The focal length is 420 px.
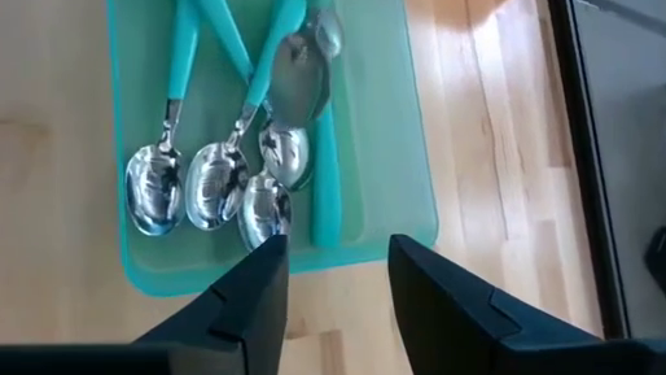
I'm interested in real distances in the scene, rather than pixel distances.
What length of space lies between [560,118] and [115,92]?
1.450 feet

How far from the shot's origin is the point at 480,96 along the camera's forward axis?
412 mm

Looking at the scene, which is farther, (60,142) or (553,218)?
(553,218)

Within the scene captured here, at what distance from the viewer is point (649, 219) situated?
85.42 inches

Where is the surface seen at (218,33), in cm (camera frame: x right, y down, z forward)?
(-7.4, -9.9, 26.6)

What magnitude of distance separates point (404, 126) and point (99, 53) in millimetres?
232

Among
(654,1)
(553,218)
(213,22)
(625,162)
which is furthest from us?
(654,1)

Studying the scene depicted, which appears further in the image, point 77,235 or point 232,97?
point 232,97

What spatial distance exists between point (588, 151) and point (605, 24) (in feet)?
7.454

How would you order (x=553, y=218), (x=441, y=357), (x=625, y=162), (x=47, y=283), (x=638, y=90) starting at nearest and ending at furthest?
(x=441, y=357), (x=47, y=283), (x=553, y=218), (x=625, y=162), (x=638, y=90)

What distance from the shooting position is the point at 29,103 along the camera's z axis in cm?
22.2

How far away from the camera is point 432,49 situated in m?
0.389

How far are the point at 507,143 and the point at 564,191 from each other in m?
0.093

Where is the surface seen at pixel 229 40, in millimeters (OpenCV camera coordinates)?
(-66, -94, 266)

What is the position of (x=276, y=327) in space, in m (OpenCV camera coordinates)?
(-0.012, 0.029, 0.086)

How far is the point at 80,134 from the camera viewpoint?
23.3 cm

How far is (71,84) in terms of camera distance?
0.767ft

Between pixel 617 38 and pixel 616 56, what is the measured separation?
11.8cm

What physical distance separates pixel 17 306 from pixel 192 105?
0.148 metres

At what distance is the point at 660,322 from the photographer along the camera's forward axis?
2079mm

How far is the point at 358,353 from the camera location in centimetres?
30.3

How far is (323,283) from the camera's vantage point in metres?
0.297

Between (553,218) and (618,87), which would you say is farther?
(618,87)
